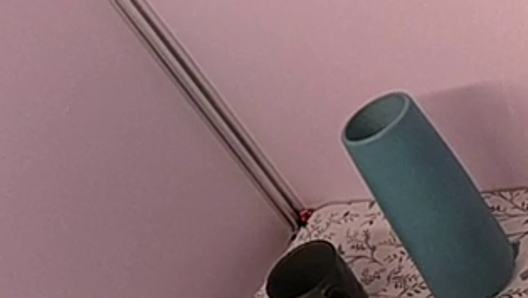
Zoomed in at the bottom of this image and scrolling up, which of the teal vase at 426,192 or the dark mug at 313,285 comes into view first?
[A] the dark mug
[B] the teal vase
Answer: A
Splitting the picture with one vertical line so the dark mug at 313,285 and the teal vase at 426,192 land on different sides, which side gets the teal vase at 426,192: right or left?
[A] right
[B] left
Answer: A
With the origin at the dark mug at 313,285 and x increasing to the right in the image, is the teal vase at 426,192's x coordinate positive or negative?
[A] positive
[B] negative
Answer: A
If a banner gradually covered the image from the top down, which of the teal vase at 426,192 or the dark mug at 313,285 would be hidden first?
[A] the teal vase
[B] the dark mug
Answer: A
